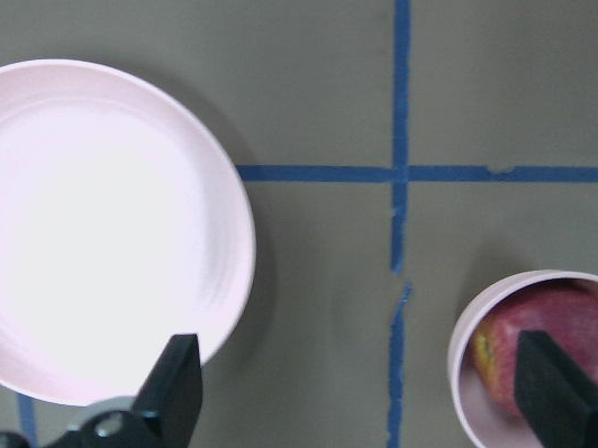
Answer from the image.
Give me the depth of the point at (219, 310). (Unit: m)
Approximately 0.312 m.
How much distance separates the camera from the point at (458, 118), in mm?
Approximately 310 mm.
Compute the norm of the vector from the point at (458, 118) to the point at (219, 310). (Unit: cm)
Approximately 18.2 cm.
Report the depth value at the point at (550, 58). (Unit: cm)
Approximately 30.4 cm.
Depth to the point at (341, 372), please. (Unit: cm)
Approximately 33.8 cm.
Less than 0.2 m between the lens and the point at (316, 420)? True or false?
False.
